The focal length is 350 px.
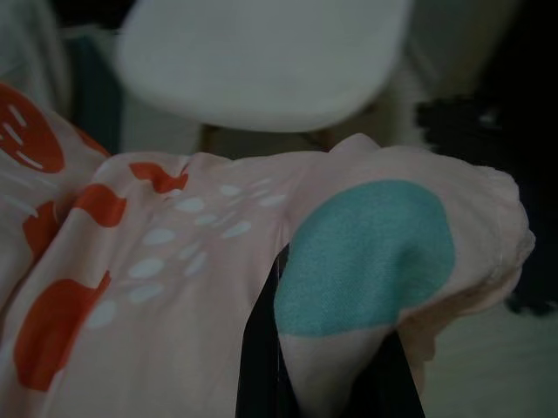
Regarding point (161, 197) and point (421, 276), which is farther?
point (161, 197)

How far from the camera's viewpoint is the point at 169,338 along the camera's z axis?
11.5 cm

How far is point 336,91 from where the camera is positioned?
0.47 m

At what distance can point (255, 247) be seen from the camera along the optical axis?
13.5 cm

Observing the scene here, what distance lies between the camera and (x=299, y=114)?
48.3 cm

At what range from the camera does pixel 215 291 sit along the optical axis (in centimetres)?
12.5

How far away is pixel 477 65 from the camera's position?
2.855 feet

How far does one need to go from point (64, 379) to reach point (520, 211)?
149mm

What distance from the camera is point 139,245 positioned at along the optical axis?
0.17 meters

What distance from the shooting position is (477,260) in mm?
71

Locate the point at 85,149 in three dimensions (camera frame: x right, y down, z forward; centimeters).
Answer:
(-12.1, -3.5, 22.1)

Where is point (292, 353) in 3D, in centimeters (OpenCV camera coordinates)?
(0.2, 2.6, 6.1)

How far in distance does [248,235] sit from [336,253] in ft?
0.28

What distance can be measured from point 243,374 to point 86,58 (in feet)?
3.54

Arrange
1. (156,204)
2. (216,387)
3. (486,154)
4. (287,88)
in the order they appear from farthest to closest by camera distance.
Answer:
(486,154) > (287,88) > (156,204) > (216,387)

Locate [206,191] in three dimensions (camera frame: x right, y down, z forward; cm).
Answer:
(-4.1, -0.8, 19.7)

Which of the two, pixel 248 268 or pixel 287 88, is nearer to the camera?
pixel 248 268

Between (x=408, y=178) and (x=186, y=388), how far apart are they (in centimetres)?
8.4

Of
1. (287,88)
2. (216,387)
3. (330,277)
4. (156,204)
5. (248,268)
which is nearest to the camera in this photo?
(330,277)

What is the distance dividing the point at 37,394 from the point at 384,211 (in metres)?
0.13

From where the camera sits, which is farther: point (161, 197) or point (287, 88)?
point (287, 88)

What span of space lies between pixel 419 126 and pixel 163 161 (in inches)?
32.94

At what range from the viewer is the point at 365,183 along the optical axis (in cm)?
6.9
